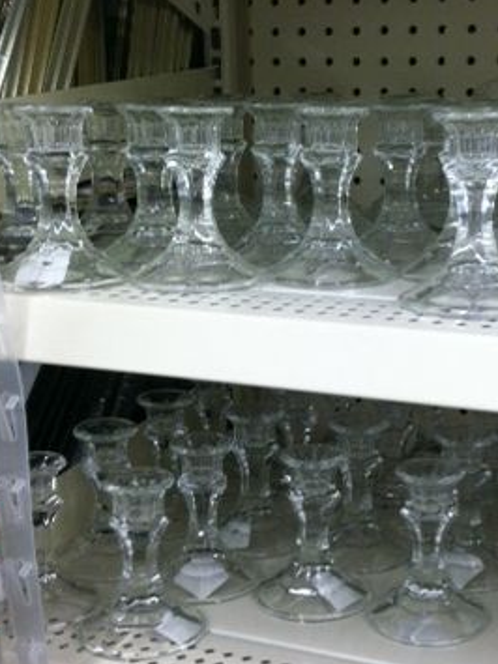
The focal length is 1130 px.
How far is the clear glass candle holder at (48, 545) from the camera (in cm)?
107.8
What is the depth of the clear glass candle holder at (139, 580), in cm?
103.3
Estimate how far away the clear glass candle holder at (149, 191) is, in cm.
103.4
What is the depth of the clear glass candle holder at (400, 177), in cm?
105.8
